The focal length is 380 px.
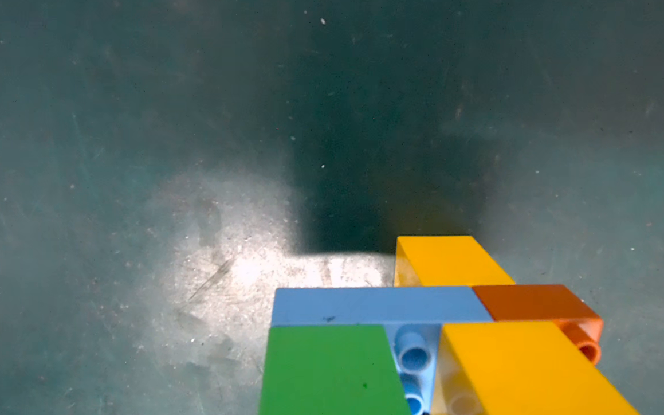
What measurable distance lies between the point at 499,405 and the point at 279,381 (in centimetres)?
4.7

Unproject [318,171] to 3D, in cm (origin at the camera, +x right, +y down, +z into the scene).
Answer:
(-0.5, -1.3, 14.8)

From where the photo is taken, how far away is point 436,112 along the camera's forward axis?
14.3 cm

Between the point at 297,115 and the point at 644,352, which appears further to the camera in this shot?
the point at 644,352

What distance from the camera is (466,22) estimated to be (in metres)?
0.135

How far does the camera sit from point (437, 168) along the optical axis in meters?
0.149

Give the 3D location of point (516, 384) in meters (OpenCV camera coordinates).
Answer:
(0.041, 0.037, 0.084)

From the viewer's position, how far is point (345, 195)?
5.93 inches

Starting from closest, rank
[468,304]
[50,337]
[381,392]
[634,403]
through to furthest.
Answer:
[381,392] < [468,304] < [50,337] < [634,403]

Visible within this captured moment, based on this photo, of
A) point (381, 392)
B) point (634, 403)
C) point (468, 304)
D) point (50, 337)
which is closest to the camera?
point (381, 392)

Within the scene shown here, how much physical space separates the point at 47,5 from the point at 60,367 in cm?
13.9

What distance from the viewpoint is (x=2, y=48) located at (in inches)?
5.17

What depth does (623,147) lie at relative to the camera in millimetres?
150

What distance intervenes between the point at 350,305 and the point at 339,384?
28mm

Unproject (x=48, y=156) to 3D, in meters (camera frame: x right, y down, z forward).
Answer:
(-0.105, -0.017, 0.142)

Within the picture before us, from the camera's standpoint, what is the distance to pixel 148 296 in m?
0.160

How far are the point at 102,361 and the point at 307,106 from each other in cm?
13.9

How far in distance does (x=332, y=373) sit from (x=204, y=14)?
11.4cm

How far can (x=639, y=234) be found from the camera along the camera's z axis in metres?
0.161

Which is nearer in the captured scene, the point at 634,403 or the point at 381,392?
the point at 381,392

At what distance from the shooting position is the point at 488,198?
6.04 inches

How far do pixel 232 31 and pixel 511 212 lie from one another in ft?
0.401

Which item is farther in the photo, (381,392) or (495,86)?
(495,86)
